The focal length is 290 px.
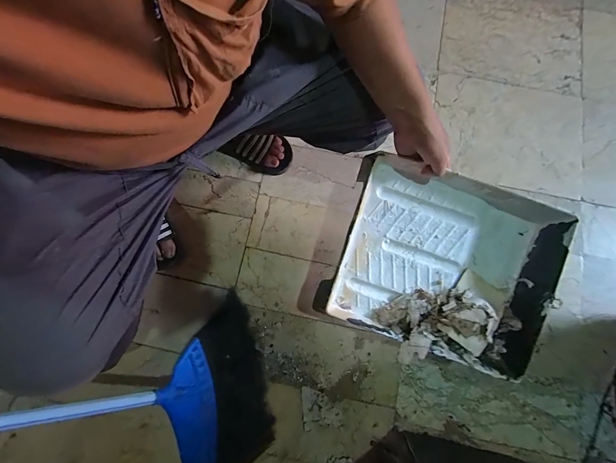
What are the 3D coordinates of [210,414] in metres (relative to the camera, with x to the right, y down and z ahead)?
(-0.194, 0.362, 0.569)

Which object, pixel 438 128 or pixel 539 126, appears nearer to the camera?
pixel 438 128

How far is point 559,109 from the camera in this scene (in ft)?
2.653

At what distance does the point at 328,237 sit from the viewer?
69.5 cm

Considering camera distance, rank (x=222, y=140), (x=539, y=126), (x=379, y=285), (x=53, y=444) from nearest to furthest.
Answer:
(x=222, y=140), (x=379, y=285), (x=53, y=444), (x=539, y=126)

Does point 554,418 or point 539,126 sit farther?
point 539,126

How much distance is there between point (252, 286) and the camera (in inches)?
26.48

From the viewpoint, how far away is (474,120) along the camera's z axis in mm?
772

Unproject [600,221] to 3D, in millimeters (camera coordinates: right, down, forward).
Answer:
(737, -25, 725)

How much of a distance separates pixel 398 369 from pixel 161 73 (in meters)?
0.685

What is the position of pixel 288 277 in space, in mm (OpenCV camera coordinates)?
(-47, 108, 680)

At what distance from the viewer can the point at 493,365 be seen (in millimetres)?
501

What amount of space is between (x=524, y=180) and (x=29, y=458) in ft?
4.241

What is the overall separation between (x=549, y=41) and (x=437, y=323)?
1.019 m

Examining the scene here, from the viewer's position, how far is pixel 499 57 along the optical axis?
854 mm

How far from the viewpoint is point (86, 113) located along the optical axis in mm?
252

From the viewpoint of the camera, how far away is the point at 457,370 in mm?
652

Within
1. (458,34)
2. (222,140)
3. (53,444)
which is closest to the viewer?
(222,140)

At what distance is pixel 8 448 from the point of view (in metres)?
0.621

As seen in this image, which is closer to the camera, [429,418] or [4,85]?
[4,85]

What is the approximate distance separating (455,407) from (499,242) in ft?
1.272

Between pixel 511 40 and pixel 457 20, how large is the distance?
0.555ft

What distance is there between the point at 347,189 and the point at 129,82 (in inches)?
21.11
